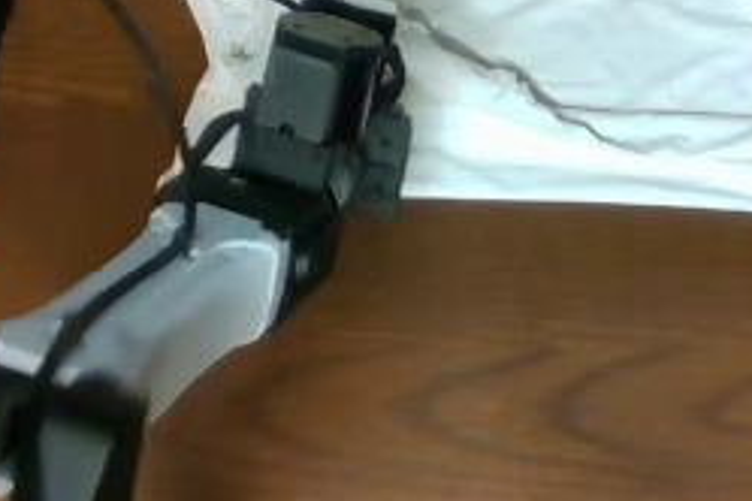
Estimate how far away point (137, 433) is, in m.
0.471
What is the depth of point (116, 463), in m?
0.459
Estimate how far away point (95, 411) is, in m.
0.457
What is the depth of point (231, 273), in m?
0.598
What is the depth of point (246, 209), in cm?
65.1
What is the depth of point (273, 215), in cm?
65.2
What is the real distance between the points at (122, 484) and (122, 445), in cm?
2.1
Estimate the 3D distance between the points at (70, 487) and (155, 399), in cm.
9.6
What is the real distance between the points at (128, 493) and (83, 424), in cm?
4.1
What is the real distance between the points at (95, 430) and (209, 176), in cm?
24.0
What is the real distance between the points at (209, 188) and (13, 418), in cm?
19.8
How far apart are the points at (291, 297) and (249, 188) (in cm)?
5.7
